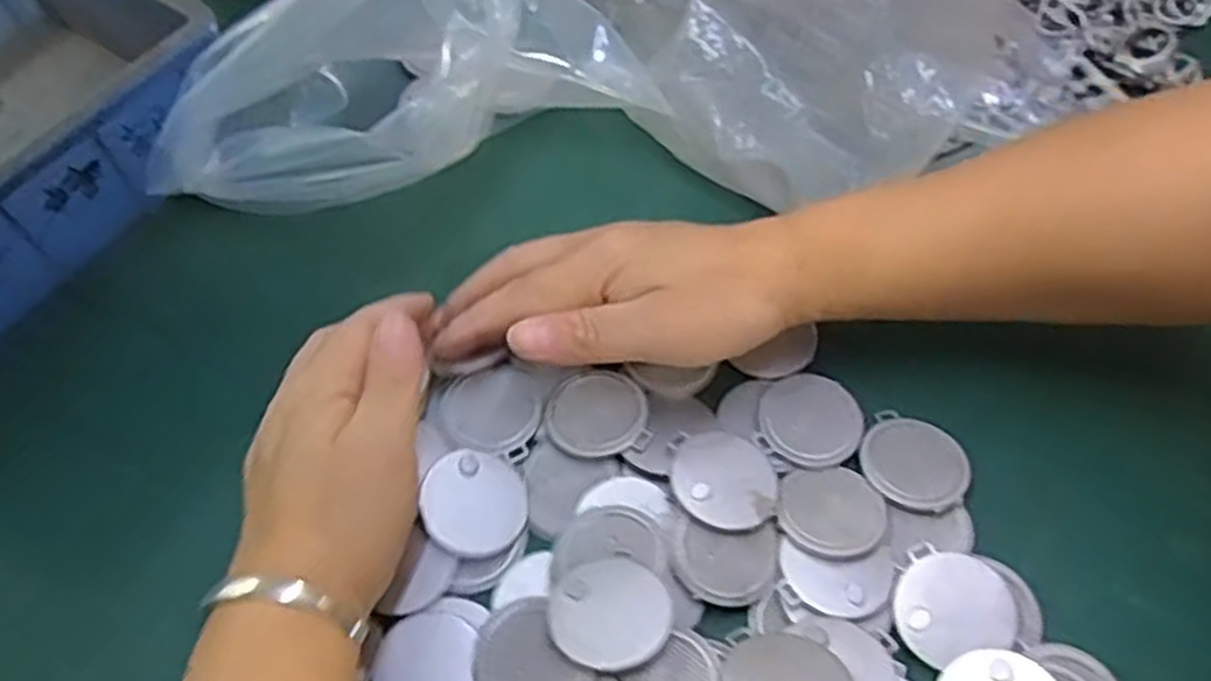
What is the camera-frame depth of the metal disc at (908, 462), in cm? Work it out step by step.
Opposite edges: (863, 438), (968, 490)
True span across the line of sight ≈ 4.5 cm
Span in pixels = √((968 - 863)² + (490 - 438)²) = 117 px
Focal length ≈ 860 px
Distance = focal length × true span / span in pixels = 860 × 4.5 / 117 = 33.1 cm
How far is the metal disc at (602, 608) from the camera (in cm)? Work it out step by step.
Opposite edges: (546, 614), (674, 614)
True span across the line of sight ≈ 4.3 cm
Span in pixels = 674 - 546 = 128 px
Distance = focal length × true span / span in pixels = 860 × 4.3 / 128 = 28.9 cm
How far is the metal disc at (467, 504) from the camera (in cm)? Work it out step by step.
Opposite edges: (472, 449), (472, 559)
True span across the line of sight ≈ 4.1 cm
Span in pixels = 559 - 449 = 110 px
Distance = focal length × true span / span in pixels = 860 × 4.1 / 110 = 32.1 cm
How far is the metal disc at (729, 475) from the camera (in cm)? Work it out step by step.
Opposite edges: (669, 481), (777, 481)
True span across the line of sight ≈ 4.1 cm
Span in pixels = 777 - 669 = 108 px
Distance = focal length × true span / span in pixels = 860 × 4.1 / 108 = 32.6 cm
